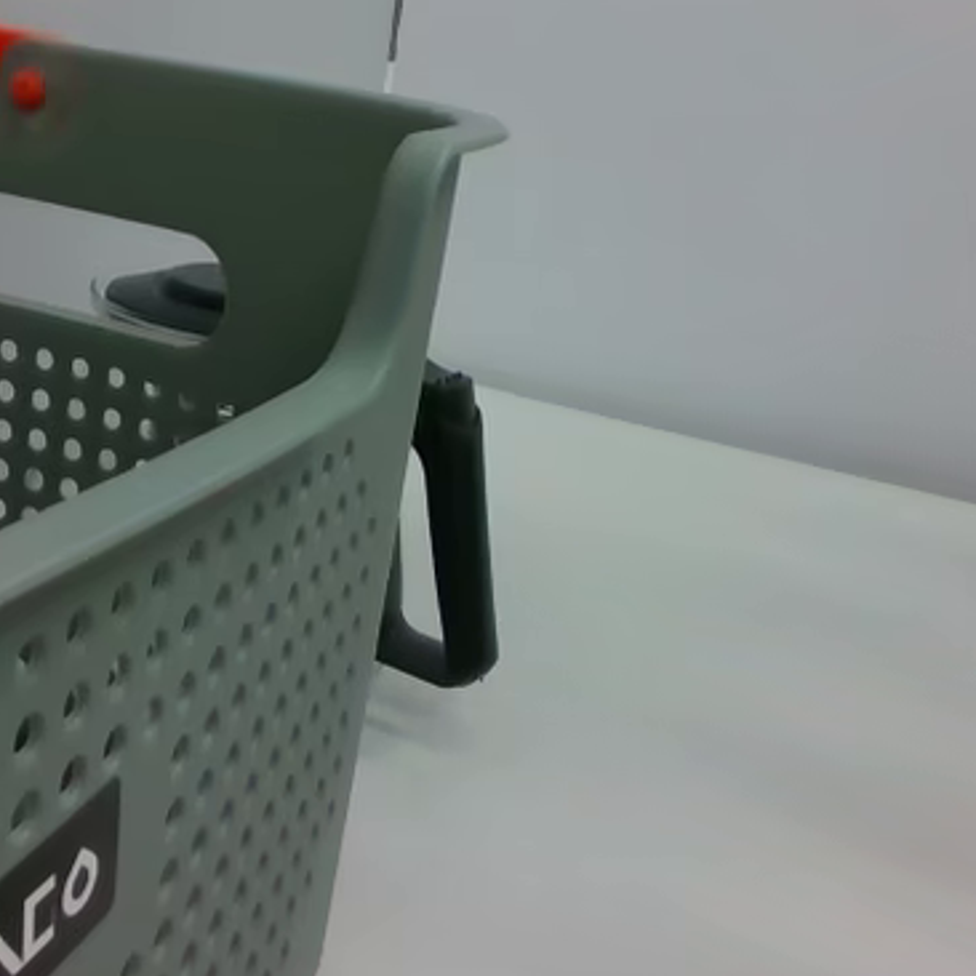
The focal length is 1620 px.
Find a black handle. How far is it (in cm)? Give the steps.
Location: (454, 529)
Opposite edges: (432, 683), (476, 403)
Size in the image = √((476 − 432)² + (683 − 403)²) = 283 px
Physical size ≈ 8.4 cm
Distance from the camera = focal length × physical size / size in the image = 1620 × 8.4 / 283 = 48.1 cm
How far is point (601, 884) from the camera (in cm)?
42.2
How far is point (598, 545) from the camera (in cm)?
66.5
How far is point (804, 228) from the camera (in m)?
0.811
